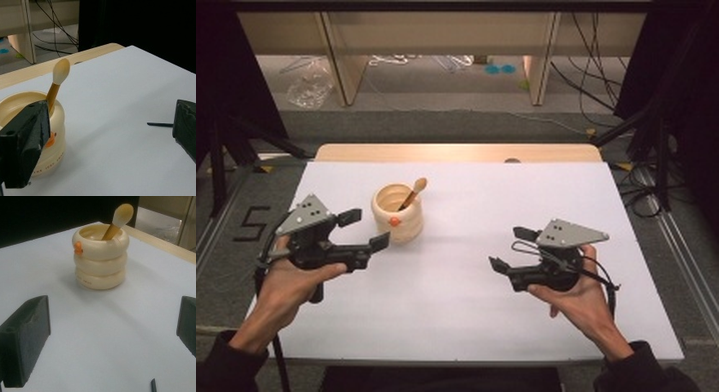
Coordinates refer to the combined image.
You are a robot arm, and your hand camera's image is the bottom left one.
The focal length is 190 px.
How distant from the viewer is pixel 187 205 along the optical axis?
5.185 ft

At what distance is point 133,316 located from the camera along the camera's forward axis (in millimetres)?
307

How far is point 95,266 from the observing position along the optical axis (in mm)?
320

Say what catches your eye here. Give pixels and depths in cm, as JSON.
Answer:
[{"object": "cup", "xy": [100, 264], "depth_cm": 31.8}]

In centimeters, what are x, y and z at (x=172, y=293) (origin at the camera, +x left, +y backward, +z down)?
(-14.2, -35.6, -0.2)

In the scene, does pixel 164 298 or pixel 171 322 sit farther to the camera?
pixel 164 298

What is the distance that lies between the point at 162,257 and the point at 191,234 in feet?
5.314

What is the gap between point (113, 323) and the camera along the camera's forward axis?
0.296 metres

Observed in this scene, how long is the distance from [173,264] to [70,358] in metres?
0.320

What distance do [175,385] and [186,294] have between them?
184 millimetres

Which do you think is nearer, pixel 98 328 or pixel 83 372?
pixel 83 372

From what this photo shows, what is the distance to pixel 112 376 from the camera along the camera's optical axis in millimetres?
231

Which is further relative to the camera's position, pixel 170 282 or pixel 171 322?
pixel 170 282

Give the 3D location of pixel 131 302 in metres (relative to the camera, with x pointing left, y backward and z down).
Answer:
(-0.060, -0.334, 0.015)

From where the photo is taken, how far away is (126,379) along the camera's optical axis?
0.746 ft

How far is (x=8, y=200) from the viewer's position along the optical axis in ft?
3.117

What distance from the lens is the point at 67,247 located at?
500mm

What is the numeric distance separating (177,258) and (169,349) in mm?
274
